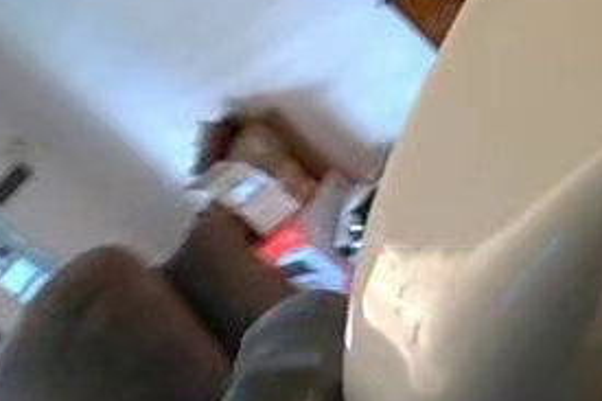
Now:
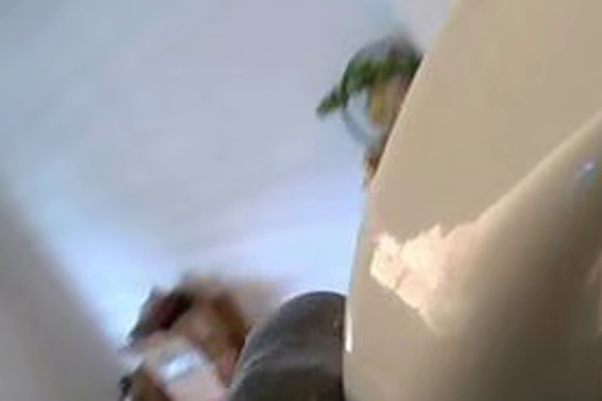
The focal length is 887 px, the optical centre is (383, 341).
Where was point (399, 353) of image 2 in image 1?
moved
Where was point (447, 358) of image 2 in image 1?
moved
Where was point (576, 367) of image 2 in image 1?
on the gripper
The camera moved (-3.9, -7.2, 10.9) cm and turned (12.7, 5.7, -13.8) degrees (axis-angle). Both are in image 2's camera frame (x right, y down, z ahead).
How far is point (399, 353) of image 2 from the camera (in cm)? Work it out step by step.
Match in image 1: it moved, so can't triangulate
Depth ≈ 6.5 cm
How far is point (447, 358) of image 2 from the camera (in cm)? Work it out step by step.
Match in image 1: it moved, so can't triangulate
Depth ≈ 6.2 cm
